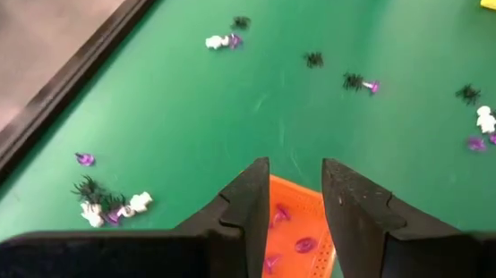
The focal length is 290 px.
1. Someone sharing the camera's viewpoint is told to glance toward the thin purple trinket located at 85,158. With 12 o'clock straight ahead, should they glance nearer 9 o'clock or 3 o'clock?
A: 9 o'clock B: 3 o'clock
A
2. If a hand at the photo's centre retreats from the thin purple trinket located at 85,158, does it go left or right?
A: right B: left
A
